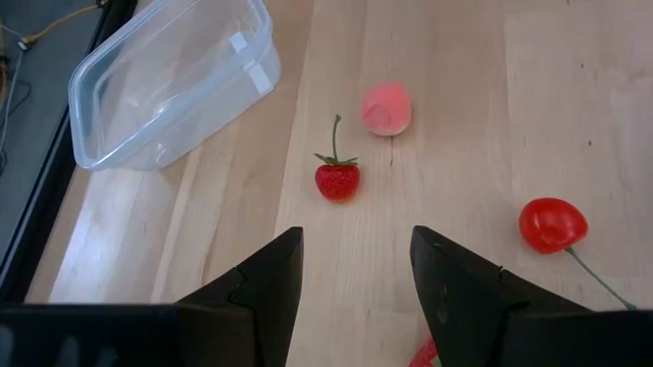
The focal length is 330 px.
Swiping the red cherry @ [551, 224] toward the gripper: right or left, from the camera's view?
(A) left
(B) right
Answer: A
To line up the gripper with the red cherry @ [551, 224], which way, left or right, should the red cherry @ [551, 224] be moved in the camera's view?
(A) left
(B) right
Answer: A
